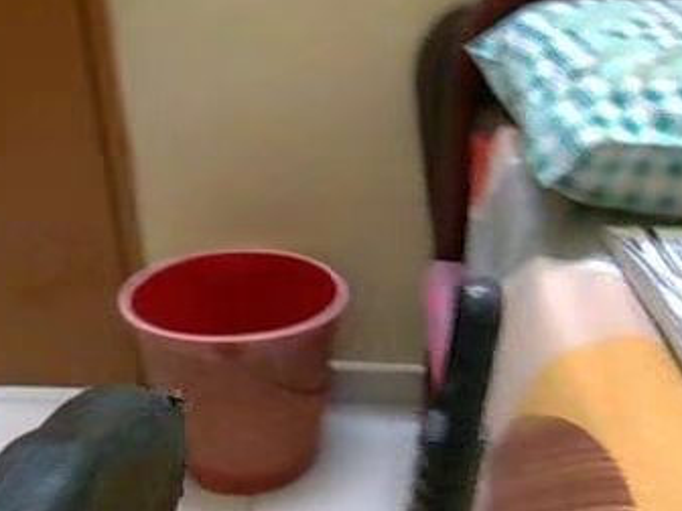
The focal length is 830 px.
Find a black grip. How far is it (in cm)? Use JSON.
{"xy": [451, 424], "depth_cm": 25.1}
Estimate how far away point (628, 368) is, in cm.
54.1
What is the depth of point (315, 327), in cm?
109.5
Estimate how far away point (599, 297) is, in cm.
61.2
